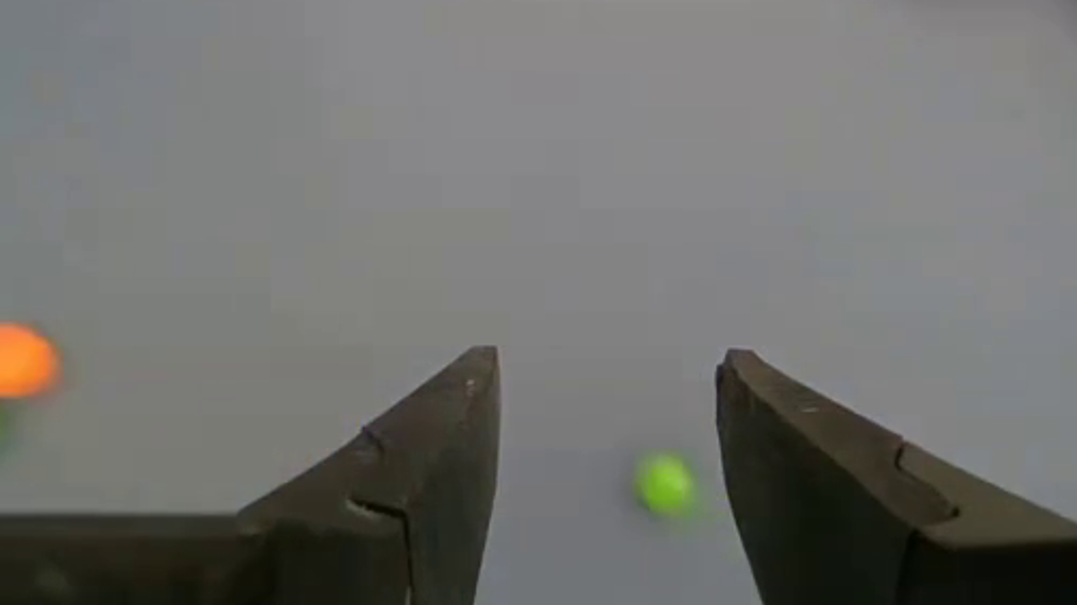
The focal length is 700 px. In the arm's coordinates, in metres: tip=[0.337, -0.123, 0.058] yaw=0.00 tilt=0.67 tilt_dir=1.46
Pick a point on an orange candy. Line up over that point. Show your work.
Orange candy: pixel (3, 355)
Where the gripper would land: (567, 408)
Offset right in the image ≈ -0.129 m
Offset up in the image ≈ 0.009 m
Image right, in the arm's axes = (cos(yaw), sin(yaw)) = (cos(0.00), sin(0.00)) = (1.000, 0.000)
Image up, in the arm's axes = (-sin(yaw), cos(yaw)) = (0.000, 1.000)
Move = offset right × image right + offset up × image up = -0.129 × (1.000, 0.000) + 0.009 × (0.000, 1.000) = (-0.129, 0.009) m
Target = tip + move = (0.337, -0.123) + (-0.129, 0.009) = (0.208, -0.114) m
Length of the move = √((-0.129)² + 0.009²) = 0.129 m
Lined up to begin with (within 0.02 m)? 0.129 ≥ 0.02, so no
